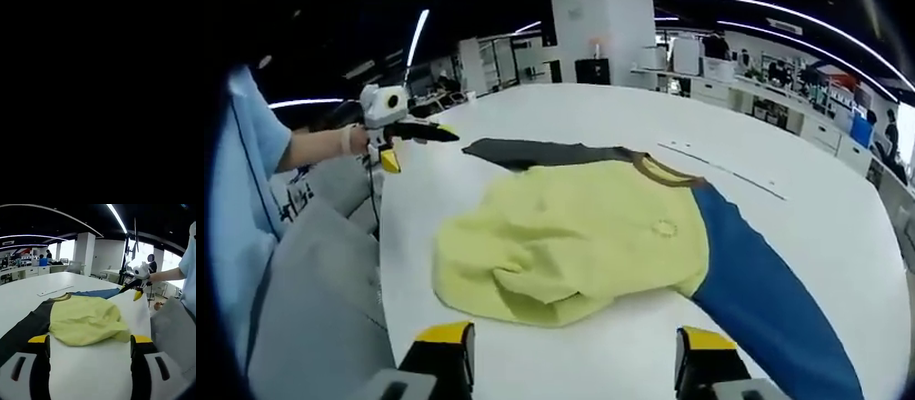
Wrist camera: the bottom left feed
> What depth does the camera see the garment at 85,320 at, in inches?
12.0in.
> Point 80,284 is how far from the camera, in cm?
69.5cm.
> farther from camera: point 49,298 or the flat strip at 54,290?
The flat strip at 54,290.
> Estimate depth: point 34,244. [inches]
162.3in.
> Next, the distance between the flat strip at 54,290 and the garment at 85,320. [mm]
351mm.
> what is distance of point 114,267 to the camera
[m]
4.837m.
